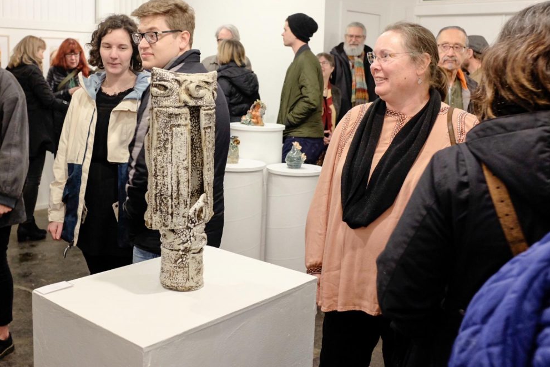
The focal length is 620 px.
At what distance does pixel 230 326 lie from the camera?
5.81ft

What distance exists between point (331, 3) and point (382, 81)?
4763mm

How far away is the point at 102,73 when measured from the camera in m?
2.90

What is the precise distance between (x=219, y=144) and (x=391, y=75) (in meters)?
0.67

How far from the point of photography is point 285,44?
5461mm

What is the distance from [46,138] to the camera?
524cm

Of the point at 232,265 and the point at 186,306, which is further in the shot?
the point at 232,265

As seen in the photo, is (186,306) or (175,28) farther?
(175,28)

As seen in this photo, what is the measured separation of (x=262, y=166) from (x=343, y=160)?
2041mm

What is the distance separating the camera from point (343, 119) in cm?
235

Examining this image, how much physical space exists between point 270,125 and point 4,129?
2.36 meters

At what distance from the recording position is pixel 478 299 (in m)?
0.98

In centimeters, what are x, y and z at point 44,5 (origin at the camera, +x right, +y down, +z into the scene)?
(-239, -184, 642)

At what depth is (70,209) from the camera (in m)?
2.77

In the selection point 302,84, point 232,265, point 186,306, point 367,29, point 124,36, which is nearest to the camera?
point 186,306

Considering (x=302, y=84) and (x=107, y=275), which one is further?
(x=302, y=84)

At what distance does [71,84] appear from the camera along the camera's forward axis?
6029 millimetres

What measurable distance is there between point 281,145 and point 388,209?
2.68 m

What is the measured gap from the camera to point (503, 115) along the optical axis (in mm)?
1257

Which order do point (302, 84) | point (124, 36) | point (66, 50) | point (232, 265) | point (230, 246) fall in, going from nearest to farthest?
1. point (232, 265)
2. point (124, 36)
3. point (230, 246)
4. point (302, 84)
5. point (66, 50)

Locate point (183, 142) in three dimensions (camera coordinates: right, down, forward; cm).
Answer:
(-27, -12, 181)

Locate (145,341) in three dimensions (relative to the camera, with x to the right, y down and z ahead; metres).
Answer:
(-0.33, 0.40, 1.57)

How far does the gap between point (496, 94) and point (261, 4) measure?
615 centimetres
